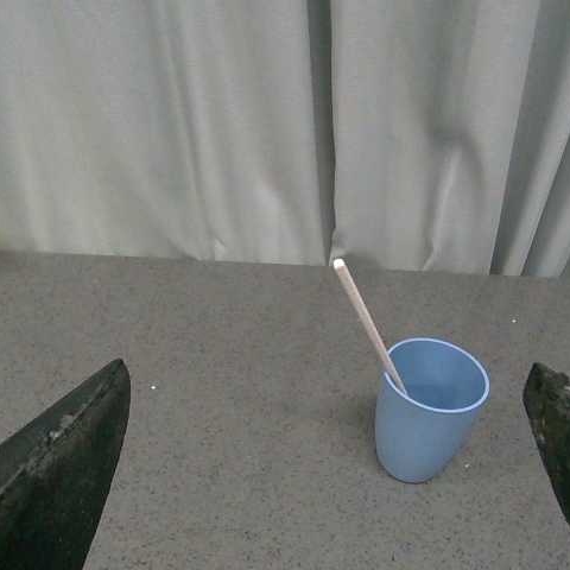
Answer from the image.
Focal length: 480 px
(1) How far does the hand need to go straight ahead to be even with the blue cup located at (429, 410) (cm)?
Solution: approximately 16.1 cm
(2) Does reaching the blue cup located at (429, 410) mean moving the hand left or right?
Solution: right
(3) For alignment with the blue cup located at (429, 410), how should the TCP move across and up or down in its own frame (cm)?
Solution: right 9.2 cm / down 16.6 cm
